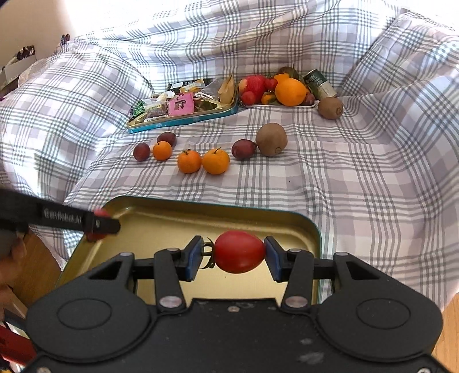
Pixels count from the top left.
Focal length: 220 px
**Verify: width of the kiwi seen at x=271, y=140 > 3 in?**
Nope.

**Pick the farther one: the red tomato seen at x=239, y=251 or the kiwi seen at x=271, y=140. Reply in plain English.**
Out of the red tomato seen at x=239, y=251 and the kiwi seen at x=271, y=140, the one further from the camera is the kiwi.

